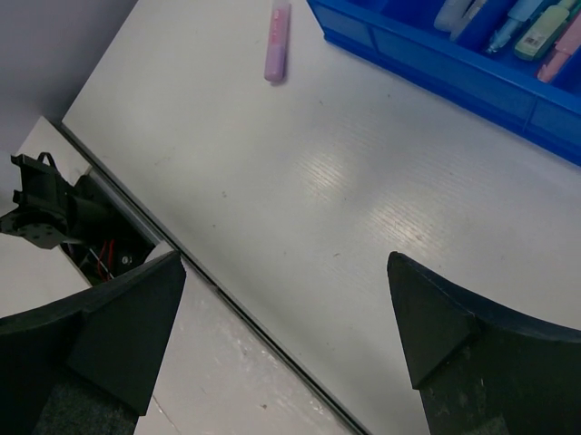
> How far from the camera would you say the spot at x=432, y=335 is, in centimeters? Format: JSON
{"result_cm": 9.9}
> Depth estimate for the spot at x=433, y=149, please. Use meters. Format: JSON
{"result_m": 0.348}
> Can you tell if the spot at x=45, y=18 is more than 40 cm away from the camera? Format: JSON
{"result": true}
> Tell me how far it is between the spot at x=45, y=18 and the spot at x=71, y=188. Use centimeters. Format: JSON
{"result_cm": 29.3}
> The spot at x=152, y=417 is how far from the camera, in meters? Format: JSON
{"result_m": 0.410}
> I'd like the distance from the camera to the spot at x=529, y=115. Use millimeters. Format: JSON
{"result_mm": 281}
